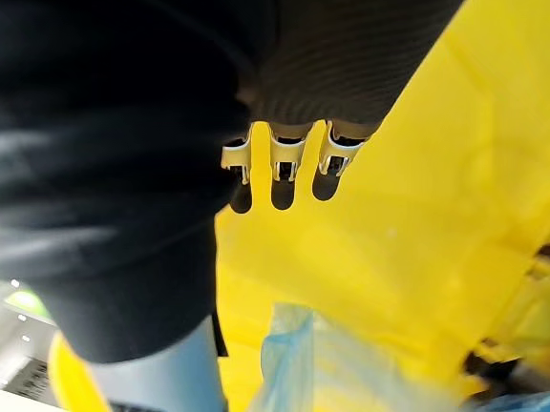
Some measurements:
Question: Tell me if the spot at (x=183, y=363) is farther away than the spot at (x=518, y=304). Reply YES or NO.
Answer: NO

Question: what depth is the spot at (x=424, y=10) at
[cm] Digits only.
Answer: 5.2

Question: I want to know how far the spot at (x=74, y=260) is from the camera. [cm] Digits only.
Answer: 4.7

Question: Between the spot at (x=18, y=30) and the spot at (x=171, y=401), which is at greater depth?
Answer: spot at (x=171, y=401)

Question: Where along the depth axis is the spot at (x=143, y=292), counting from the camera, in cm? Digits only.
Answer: 5.4

